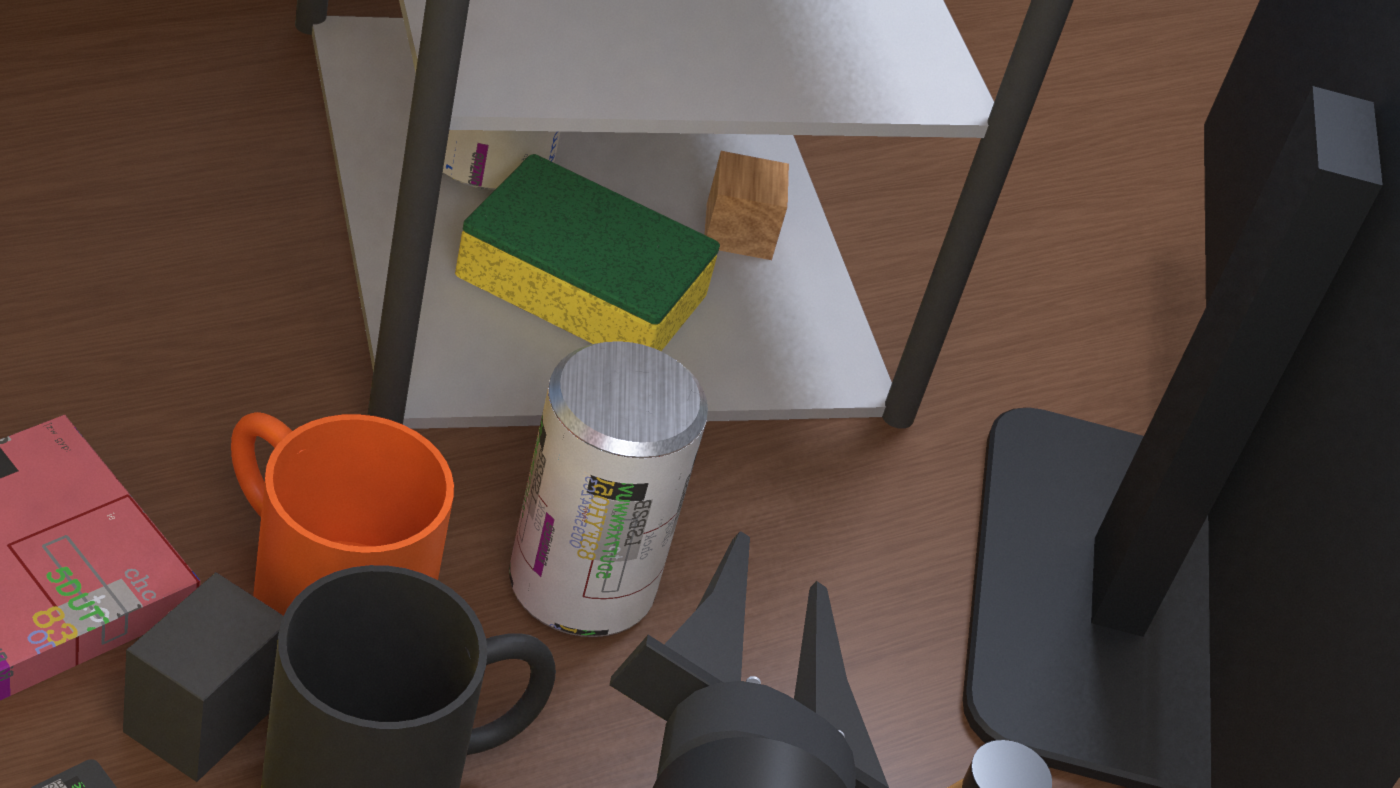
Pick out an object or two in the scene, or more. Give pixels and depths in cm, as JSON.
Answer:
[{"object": "mug", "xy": [341, 499], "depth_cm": 96.6}, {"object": "block", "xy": [202, 676], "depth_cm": 85.9}]

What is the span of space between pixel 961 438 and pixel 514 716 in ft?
1.049

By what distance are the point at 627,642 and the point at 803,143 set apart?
1.272 ft

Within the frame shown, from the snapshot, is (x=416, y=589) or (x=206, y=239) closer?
(x=416, y=589)

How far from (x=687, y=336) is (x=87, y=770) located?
37.8 cm

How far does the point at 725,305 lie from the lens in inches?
45.01

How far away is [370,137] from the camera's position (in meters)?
1.181

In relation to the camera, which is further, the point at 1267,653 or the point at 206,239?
the point at 206,239

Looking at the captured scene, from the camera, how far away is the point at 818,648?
2.625 ft

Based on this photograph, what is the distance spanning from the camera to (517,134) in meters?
1.141

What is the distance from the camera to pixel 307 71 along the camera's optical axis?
122.2cm

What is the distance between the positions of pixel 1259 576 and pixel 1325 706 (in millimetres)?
121

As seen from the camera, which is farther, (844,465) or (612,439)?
(844,465)

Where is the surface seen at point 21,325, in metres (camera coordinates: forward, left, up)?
(1.044, 0.314, 0.032)

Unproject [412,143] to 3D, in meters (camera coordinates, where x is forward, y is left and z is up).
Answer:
(0.920, 0.117, 0.102)

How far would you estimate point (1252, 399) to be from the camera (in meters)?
0.929

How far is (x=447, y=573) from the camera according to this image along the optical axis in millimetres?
990

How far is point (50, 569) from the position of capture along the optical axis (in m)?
0.922
